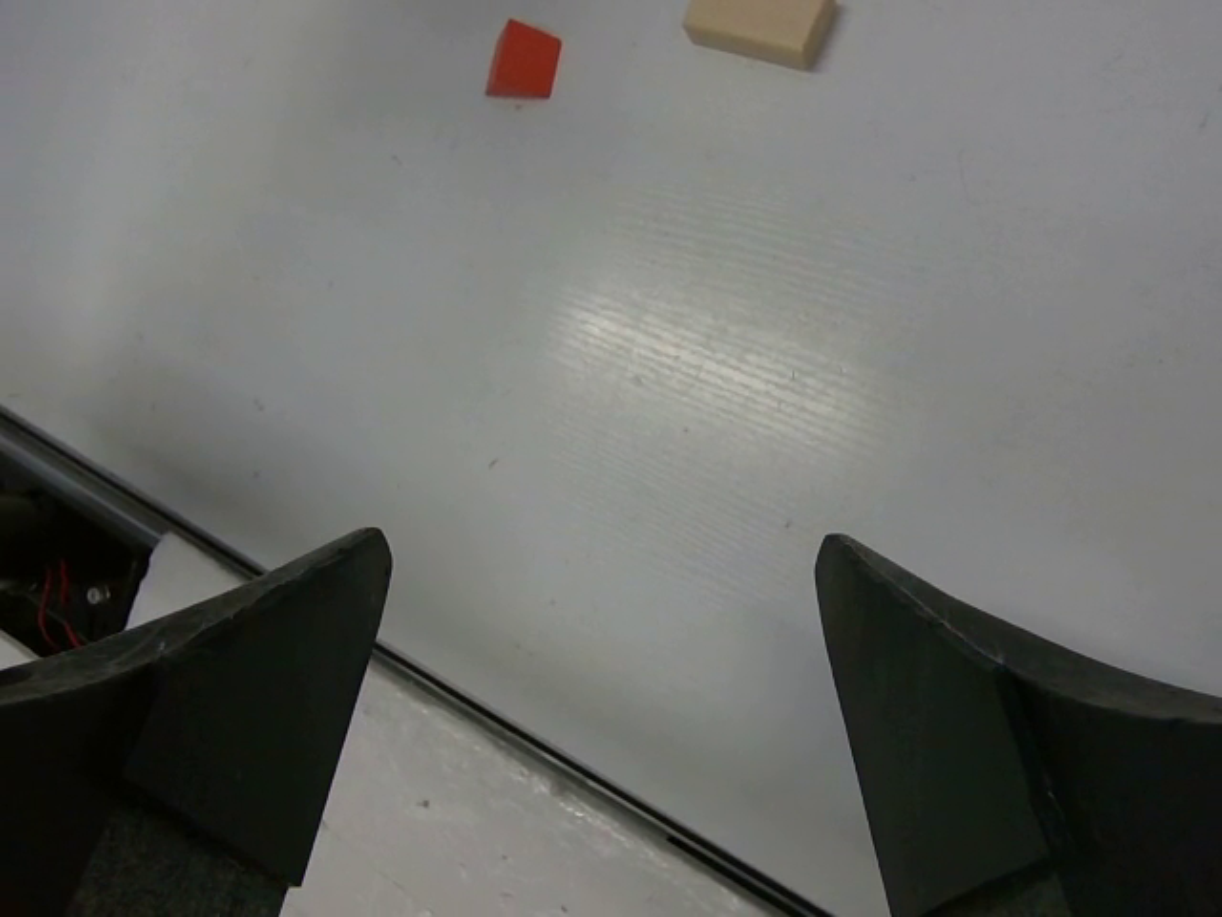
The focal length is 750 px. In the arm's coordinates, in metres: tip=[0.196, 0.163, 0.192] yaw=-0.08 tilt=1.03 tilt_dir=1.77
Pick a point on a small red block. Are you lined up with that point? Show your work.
Small red block: at (524, 58)
Spot straight below the gripper: (790, 539)
Offset right in the image ≈ -0.122 m
Offset up in the image ≈ 0.231 m
Image right, in the arm's axes = (cos(yaw), sin(yaw)) = (cos(-0.08), sin(-0.08)) = (0.997, -0.080)
Image up, in the arm's axes = (-sin(yaw), cos(yaw)) = (0.080, 0.997)
Move = offset right * image right + offset up * image up = -0.122 * (0.997, -0.080) + 0.231 * (0.080, 0.997) = (-0.103, 0.240) m
Goal = tip + move = (0.196, 0.163) + (-0.103, 0.240) = (0.093, 0.403) m
Distance to move = sqrt((-0.103)^2 + 0.240^2) = 0.261 m
Lined up (within 0.02 m)? 0.261 >= 0.02, so no
